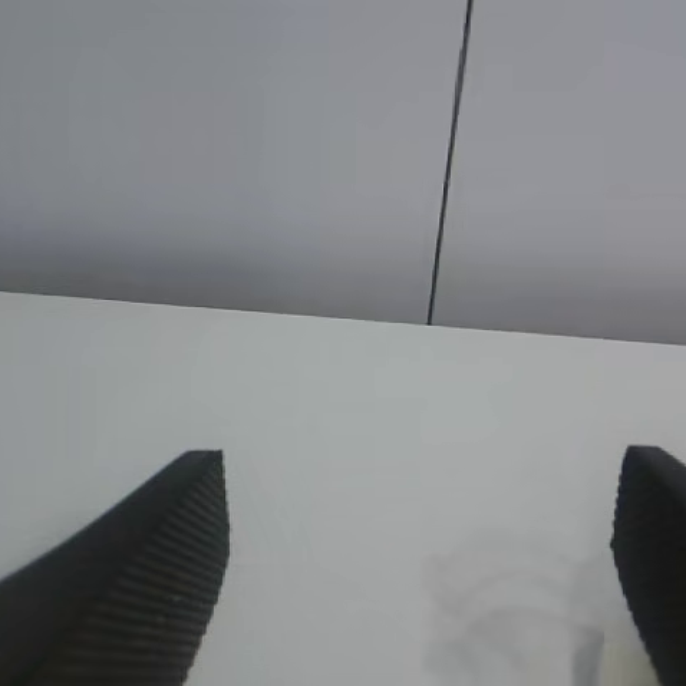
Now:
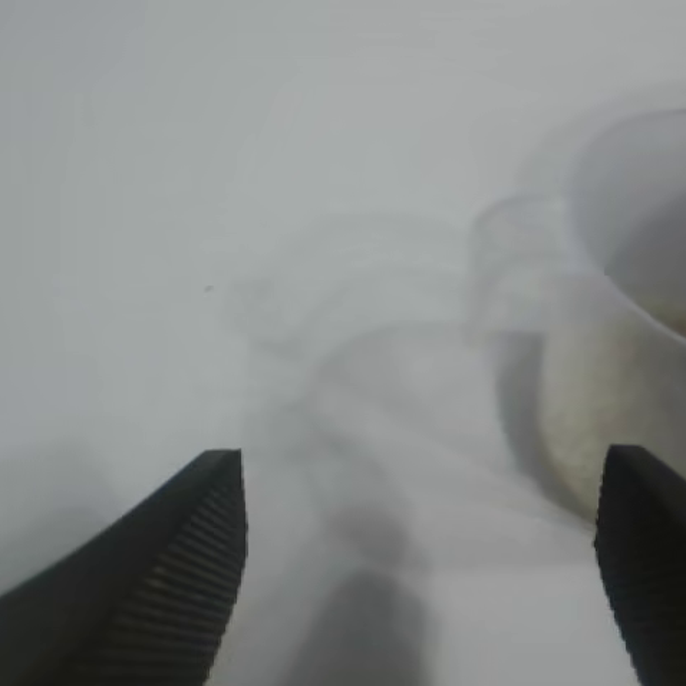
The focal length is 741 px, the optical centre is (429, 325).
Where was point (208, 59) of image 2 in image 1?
[426, 412]
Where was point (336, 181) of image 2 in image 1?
[496, 509]
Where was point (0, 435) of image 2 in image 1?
[295, 633]
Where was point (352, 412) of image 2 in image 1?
[491, 664]
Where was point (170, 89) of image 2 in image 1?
[401, 429]
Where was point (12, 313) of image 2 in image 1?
[304, 559]
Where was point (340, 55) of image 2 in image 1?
[507, 422]
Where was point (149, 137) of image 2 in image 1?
[387, 459]
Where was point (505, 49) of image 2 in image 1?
[615, 435]
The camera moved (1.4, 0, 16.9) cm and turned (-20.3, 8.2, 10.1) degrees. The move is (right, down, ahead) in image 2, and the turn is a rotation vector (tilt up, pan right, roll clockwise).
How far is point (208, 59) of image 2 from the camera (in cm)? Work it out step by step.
In image 1: (426, 412)
Lens distortion: small
Corrected for the turn = (426, 412) rotated by (20.3, -8.2, -10.1) degrees = (309, 155)
Disparity in x = 309 - 208 = 101 px
Pixels from centre = 309 - 429 = -120 px
Depth = (focal length * move right - pixels from centre * move ahead) / disparity = (741 * 1.4 - (-120) * 16.9) / 101 = (1037.4 - (-2028)) / 101 = 3065.4 / 101 = 30.4 cm
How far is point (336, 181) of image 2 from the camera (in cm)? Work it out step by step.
In image 1: (496, 509)
Lens distortion: small
Corrected for the turn = (496, 509) rotated by (20.3, -8.2, -10.1) degrees = (396, 238)
Disparity in x = 396 - 336 = 60 px
Pixels from centre = 396 - 429 = -33 px
Depth = (focal length * move right - pixels from centre * move ahead) / disparity = (741 * 1.4 - (-33) * 16.9) / 60 = (1037.4 - (-557.7)) / 60 = 1595.1 / 60 = 26.6 cm
